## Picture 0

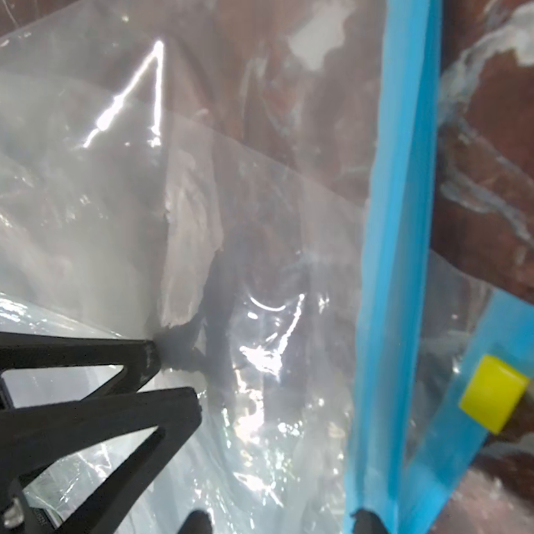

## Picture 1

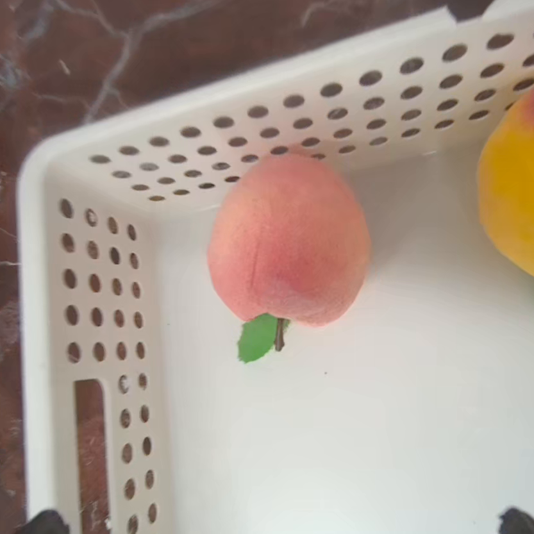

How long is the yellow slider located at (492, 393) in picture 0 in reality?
Maybe 14 millimeters.
